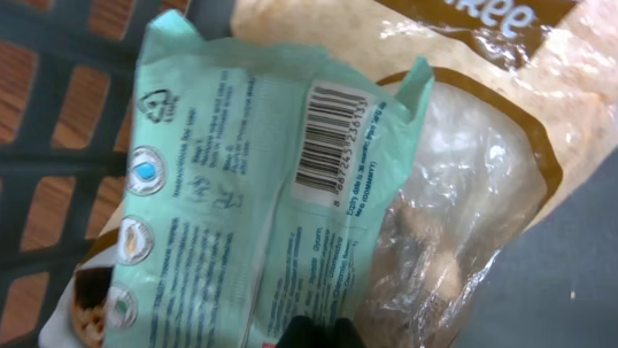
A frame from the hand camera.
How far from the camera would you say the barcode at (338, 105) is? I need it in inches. 3.4 inches from the camera.
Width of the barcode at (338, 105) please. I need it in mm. Roughly 13 millimeters.
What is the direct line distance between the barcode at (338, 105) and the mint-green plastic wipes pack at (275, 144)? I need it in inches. About 0.7 inches, straight-line.
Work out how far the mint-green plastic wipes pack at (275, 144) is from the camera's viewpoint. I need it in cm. Roughly 9.1 centimeters.
